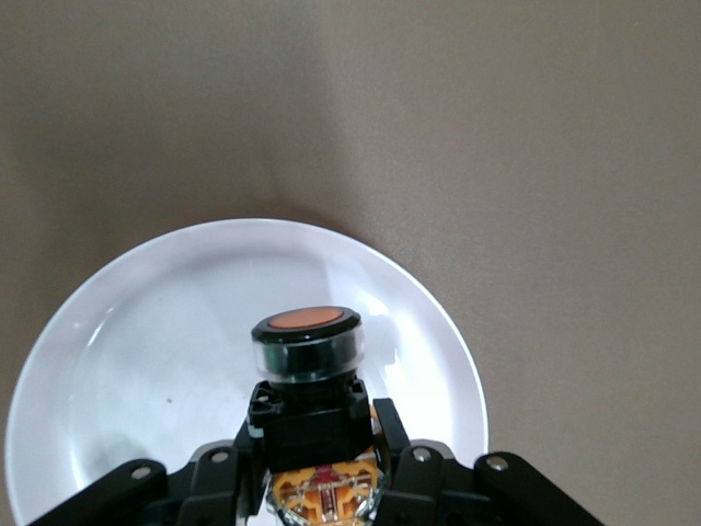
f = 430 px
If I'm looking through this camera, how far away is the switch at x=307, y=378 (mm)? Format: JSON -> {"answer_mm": 123}
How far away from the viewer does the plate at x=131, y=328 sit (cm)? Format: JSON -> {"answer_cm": 15.9}
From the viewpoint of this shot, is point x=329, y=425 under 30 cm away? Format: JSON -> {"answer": true}
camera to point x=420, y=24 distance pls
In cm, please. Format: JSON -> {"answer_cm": 16.5}
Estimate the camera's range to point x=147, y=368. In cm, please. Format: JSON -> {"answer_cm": 16.3}
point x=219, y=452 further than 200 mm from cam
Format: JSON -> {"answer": false}
